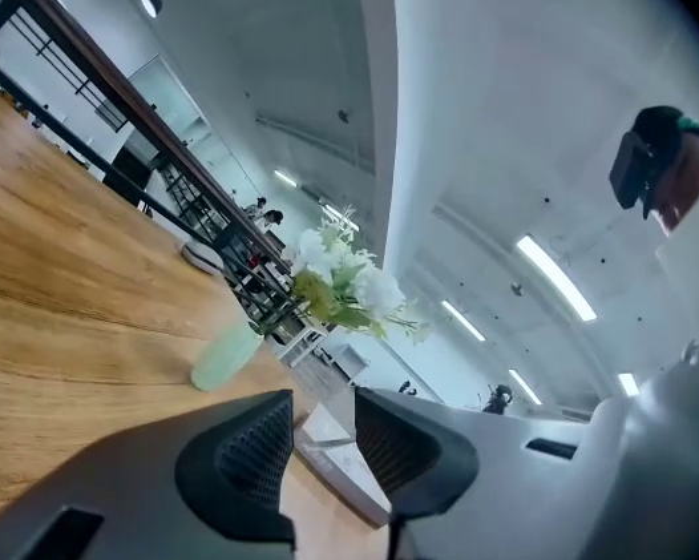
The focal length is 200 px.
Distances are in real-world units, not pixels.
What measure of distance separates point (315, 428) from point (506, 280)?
387.2 cm

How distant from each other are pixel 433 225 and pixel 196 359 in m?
3.82

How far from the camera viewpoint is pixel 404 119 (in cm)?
121.5

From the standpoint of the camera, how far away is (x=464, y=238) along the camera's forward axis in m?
3.17

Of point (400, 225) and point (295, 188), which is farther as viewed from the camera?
point (295, 188)

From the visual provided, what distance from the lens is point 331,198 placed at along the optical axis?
521.5 centimetres

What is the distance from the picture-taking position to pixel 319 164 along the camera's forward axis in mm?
4272

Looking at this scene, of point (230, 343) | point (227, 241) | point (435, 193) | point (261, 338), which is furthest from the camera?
point (435, 193)

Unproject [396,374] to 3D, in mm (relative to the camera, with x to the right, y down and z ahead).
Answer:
(1219, 2340, 4704)

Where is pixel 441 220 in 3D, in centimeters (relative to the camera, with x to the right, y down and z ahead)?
(155.6, -101.0, 324.3)

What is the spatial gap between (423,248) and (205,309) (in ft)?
14.04

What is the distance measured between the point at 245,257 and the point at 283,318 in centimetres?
127.1

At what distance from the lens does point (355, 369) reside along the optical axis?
4770 mm

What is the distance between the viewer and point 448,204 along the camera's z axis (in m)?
3.06

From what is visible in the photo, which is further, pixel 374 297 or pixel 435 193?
pixel 435 193

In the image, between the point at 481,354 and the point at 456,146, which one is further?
the point at 481,354

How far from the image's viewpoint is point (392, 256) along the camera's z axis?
3369 millimetres

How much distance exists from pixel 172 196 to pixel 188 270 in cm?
436.4

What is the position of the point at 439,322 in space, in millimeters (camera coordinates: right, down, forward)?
(2424, 1112, 5177)

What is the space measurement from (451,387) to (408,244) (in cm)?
374.7

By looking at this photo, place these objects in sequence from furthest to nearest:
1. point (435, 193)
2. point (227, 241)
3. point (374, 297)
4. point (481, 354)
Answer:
point (481, 354)
point (435, 193)
point (227, 241)
point (374, 297)

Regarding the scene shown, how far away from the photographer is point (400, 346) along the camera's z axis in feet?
16.11

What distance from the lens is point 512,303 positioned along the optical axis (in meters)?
3.26
